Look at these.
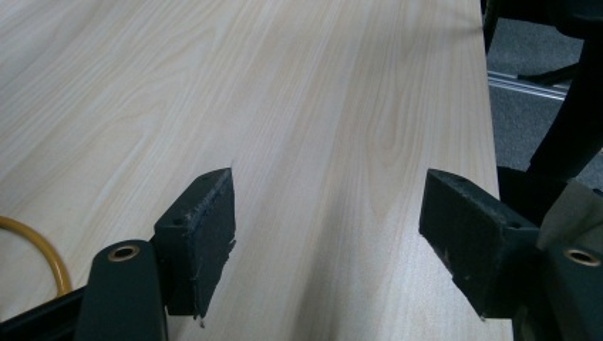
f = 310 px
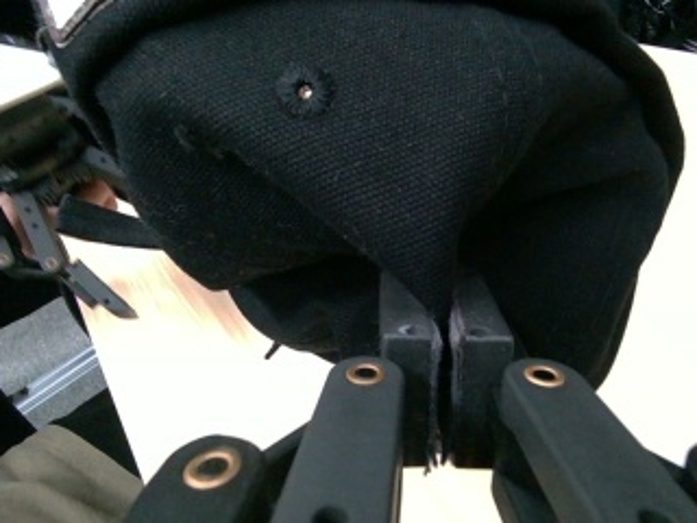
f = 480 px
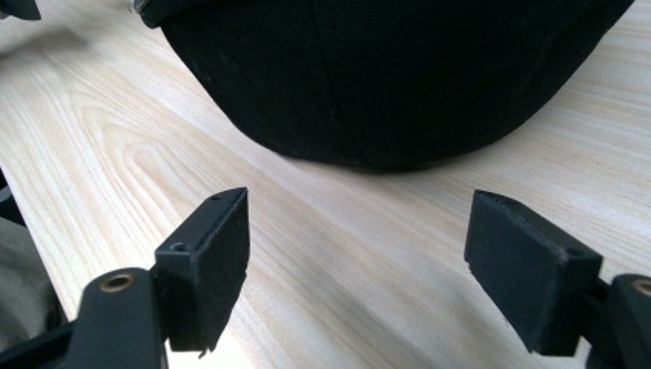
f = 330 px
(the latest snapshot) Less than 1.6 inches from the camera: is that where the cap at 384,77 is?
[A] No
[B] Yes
[A] No
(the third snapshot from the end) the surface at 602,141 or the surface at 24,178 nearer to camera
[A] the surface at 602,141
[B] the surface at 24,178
[B] the surface at 24,178
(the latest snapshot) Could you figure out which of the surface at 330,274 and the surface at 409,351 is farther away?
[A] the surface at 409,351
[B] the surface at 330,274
[B] the surface at 330,274
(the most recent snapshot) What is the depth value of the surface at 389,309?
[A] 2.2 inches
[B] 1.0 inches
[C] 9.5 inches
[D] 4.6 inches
[D] 4.6 inches
